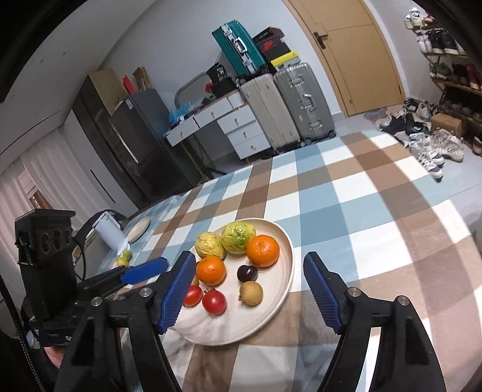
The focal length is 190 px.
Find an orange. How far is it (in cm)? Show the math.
Location: (263, 250)
Edges: (263, 234), (263, 269)
Size in pixels = 269 - 234 = 35 px
Real size ≈ 4.3 cm
Depth = focal length · real size / size in pixels = 190 · 4.3 / 35 = 23.3 cm
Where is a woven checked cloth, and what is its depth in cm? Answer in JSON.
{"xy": [376, 229], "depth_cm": 19.0}
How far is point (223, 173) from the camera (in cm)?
206.6
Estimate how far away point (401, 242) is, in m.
0.157
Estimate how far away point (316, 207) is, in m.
0.278
